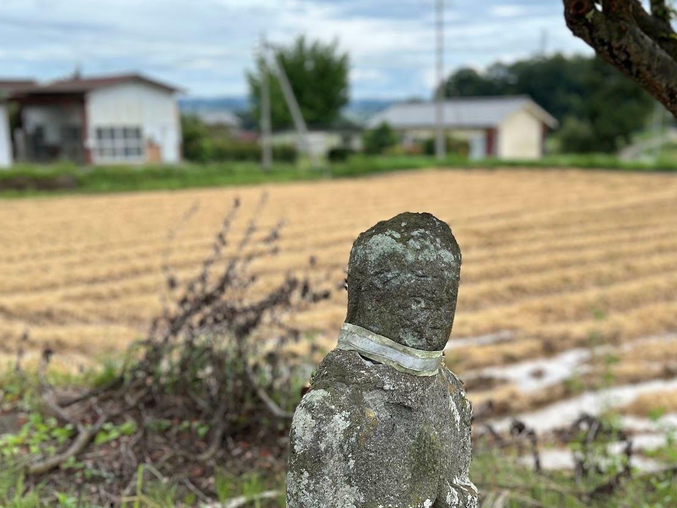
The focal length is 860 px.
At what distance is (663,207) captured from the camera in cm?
1961

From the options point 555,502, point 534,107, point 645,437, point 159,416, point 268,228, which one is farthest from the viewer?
point 534,107

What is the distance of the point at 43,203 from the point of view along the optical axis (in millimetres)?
21750

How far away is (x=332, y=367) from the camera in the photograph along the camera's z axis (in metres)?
2.21

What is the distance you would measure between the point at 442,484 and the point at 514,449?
359cm

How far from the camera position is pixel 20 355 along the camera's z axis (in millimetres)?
5810

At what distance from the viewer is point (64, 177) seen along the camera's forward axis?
24.8 metres

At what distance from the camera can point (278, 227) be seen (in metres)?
6.08

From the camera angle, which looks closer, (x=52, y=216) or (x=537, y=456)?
(x=537, y=456)

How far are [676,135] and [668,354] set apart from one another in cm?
4172

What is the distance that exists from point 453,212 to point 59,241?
27.6ft

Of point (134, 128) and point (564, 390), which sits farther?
point (134, 128)

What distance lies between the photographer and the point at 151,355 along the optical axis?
527 centimetres

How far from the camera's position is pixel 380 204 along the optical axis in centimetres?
2131

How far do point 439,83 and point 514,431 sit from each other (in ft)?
115

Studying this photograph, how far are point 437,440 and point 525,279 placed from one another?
32.6 feet

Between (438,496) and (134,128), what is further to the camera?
(134,128)

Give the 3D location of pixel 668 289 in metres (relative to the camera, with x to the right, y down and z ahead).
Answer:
(4.41, 0.47, 11.17)

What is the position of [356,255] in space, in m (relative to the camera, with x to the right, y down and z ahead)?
(0.05, 0.00, 2.25)

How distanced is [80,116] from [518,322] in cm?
2516

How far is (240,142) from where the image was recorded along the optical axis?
1560 inches

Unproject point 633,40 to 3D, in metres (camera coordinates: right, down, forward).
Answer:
(1.11, -0.80, 3.20)

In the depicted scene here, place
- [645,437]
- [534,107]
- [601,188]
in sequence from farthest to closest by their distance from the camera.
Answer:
[534,107] → [601,188] → [645,437]
